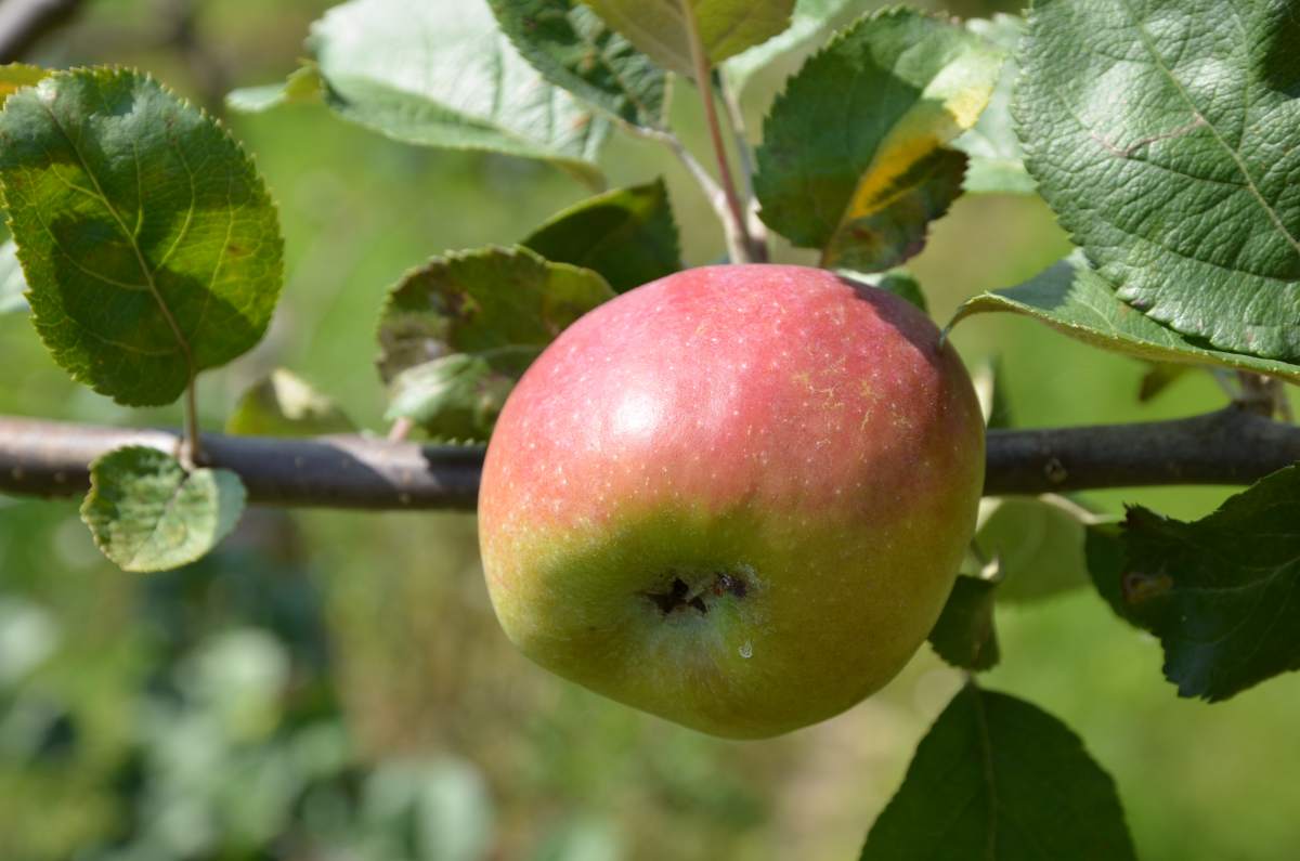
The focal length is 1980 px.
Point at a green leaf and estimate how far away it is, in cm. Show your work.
Location: (475, 328)
Endpoints: (394, 390), (571, 265)
Span in the image = √((571 − 394)² + (390 − 265)²) = 217 px
Physical span ≈ 3.5 cm
Depth = focal length × physical span / span in the image = 1980 × 3.5 / 217 = 31.9 cm
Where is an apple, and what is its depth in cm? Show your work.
Location: (732, 496)
Endpoints: (494, 597), (974, 394)
Span in the image = √((974 − 494)² + (597 − 394)²) = 521 px
Physical span ≈ 7.2 cm
Depth = focal length × physical span / span in the image = 1980 × 7.2 / 521 = 27.4 cm
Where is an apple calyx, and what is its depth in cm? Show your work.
Location: (698, 595)
Endpoints: (651, 602), (748, 582)
Span in the image = √((748 − 651)² + (602 − 582)²) = 99 px
Physical span ≈ 1.4 cm
Depth = focal length × physical span / span in the image = 1980 × 1.4 / 99 = 28.0 cm
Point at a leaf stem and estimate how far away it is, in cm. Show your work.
Location: (745, 169)
Endpoints: (726, 76), (763, 261)
Span in the image = √((763 − 726)² + (261 − 76)²) = 189 px
Physical span ≈ 3.3 cm
Depth = focal length × physical span / span in the image = 1980 × 3.3 / 189 = 34.6 cm
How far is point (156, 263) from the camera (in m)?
0.304
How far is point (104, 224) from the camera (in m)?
0.294
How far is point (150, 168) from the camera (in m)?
0.292
